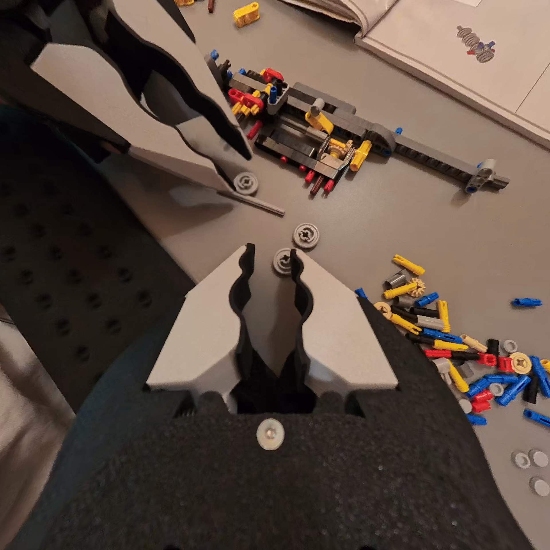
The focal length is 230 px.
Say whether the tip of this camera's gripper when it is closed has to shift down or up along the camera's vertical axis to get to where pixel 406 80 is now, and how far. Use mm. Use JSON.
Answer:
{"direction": "up", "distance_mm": 146}

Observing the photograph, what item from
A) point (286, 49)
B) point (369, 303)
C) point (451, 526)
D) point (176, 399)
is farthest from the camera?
point (286, 49)

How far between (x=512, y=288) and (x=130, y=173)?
0.954 ft

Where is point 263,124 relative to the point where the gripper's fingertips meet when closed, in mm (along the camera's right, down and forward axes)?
(-8, -102, 27)

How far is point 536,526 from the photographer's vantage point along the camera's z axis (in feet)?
0.426

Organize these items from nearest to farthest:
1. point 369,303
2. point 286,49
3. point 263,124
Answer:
point 369,303 < point 263,124 < point 286,49

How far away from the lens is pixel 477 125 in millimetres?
179

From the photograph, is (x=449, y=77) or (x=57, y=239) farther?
(x=449, y=77)

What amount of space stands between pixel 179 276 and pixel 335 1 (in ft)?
0.822

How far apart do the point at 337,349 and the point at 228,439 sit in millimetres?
40

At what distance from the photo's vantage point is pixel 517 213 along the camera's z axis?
0.541 feet

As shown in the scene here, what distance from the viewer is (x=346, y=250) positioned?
0.166m

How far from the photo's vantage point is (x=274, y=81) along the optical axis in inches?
6.55

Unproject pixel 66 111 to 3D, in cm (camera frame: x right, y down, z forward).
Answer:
(-9.3, -7.3, 10.3)

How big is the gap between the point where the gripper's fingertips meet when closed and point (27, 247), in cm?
16.3

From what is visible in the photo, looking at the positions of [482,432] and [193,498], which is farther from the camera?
[482,432]

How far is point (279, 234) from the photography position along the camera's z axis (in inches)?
6.70

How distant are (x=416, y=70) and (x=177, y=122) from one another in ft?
0.639

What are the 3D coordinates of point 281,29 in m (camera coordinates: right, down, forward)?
(0.006, -0.218, 0.205)

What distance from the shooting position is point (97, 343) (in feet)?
0.459

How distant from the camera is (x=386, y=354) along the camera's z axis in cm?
7.1

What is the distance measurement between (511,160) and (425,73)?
0.313ft

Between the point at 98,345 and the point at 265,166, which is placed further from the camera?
the point at 265,166

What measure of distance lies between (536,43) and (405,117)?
4.84 inches

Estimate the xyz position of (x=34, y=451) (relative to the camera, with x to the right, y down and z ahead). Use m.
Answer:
(-0.151, 0.110, 0.145)

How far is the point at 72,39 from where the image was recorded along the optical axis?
110 mm

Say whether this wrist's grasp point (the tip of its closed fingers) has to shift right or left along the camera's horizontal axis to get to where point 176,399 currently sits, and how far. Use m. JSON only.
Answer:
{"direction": "left", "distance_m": 0.025}
